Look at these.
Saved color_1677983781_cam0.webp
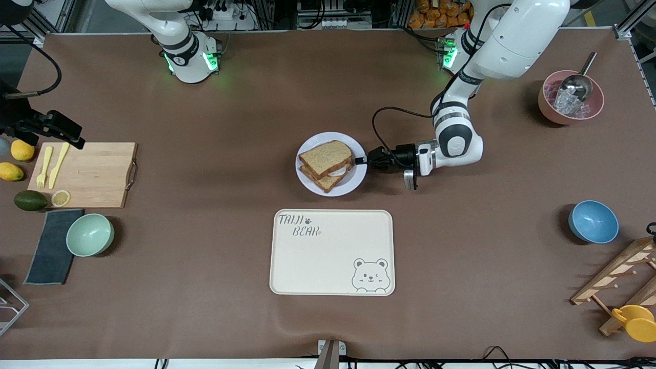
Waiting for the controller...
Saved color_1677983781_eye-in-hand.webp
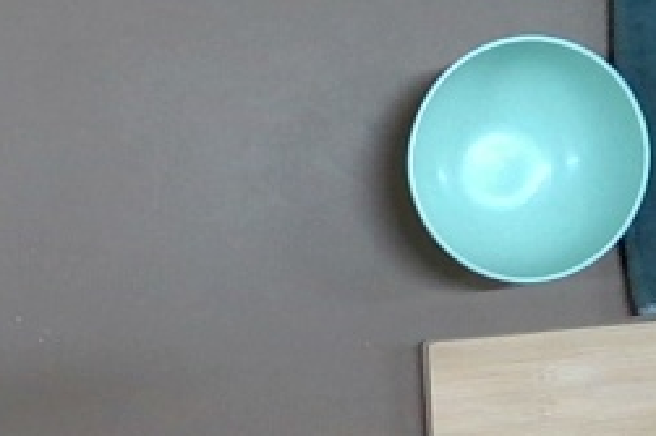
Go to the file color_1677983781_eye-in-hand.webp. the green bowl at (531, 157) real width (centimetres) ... 13.2
